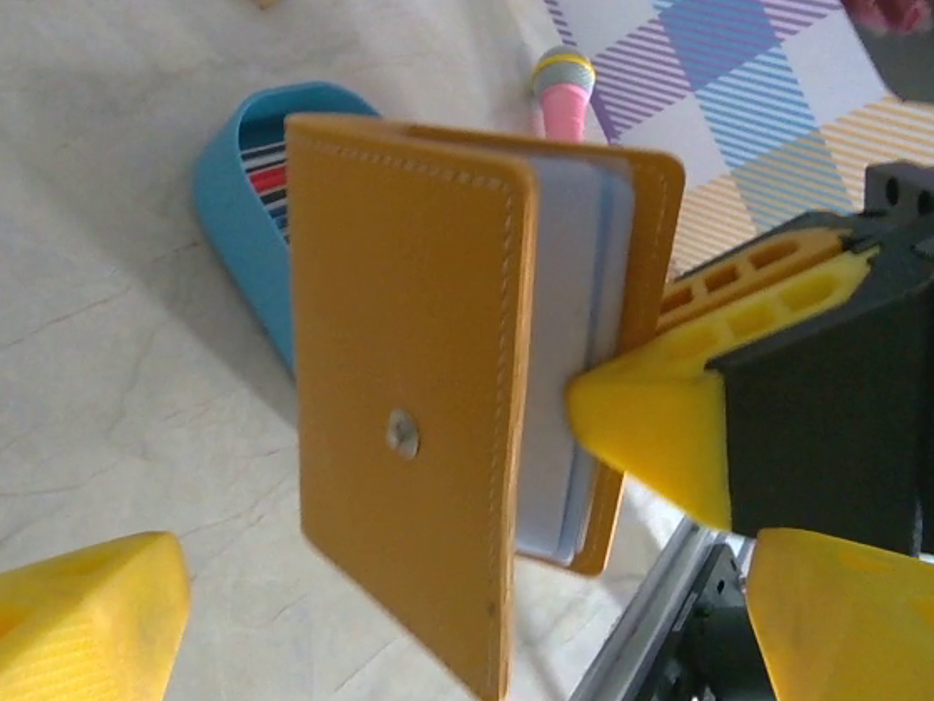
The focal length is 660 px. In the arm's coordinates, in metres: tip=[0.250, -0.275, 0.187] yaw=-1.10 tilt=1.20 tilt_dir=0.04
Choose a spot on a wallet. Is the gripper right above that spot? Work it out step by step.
Wallet: at (472, 267)
Spot straight below the gripper: (47, 649)
Offset right in the picture ≈ -0.006 m (measured parallel to the ground, though from here the point appears right of the landing spot)
Offset up in the picture ≈ 0.045 m
Picture right, in the arm's axes = (cos(yaw), sin(yaw)) = (cos(-1.10), sin(-1.10)) = (0.454, -0.891)
Picture up, in the arm's axes = (-sin(yaw), cos(yaw)) = (0.891, 0.454)
Move = offset right * picture right + offset up * picture up = -0.006 * (0.454, -0.891) + 0.045 * (0.891, 0.454) = (0.037, 0.026) m
Target = tip + move = (0.250, -0.275) + (0.037, 0.026) = (0.287, -0.249) m
Length of the move = sqrt(0.037^2 + 0.026^2) = 0.045 m
Lined up (within 0.02 m)? 0.045 >= 0.02, so no
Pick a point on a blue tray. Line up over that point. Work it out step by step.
Blue tray: at (242, 226)
Spot straight below the gripper: (47, 649)
Offset right in the picture ≈ 0.014 m
Offset up in the picture ≈ 0.147 m
Picture right, in the arm's axes = (cos(yaw), sin(yaw)) = (cos(-1.10), sin(-1.10)) = (0.454, -0.891)
Picture up, in the arm's axes = (-sin(yaw), cos(yaw)) = (0.891, 0.454)
Move = offset right * picture right + offset up * picture up = 0.014 * (0.454, -0.891) + 0.147 * (0.891, 0.454) = (0.137, 0.054) m
Target = tip + move = (0.250, -0.275) + (0.137, 0.054) = (0.387, -0.221) m
Length of the move = sqrt(0.137^2 + 0.054^2) = 0.147 m
Lined up before moving (within 0.02 m)? 0.147 >= 0.02, so no
